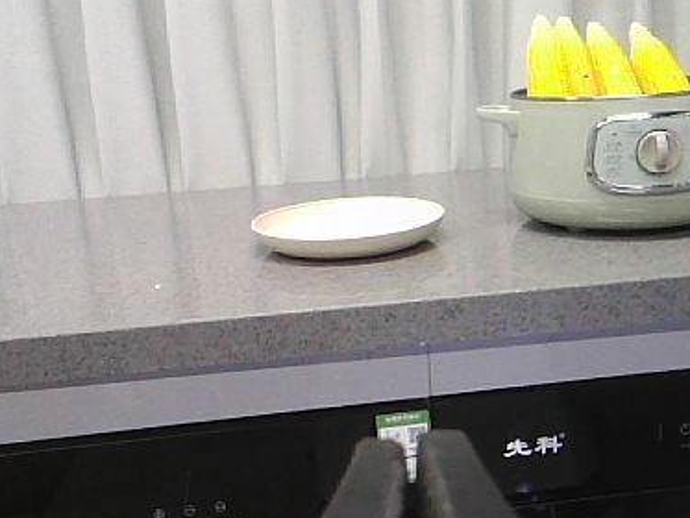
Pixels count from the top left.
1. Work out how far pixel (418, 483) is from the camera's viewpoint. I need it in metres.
0.106 metres
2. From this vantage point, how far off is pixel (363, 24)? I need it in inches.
50.4 inches
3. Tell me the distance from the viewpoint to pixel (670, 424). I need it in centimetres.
77.9 centimetres
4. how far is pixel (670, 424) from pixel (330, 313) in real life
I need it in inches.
12.3 inches
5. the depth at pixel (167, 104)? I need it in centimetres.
132.1 centimetres
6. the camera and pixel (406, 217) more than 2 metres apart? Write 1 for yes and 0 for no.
0
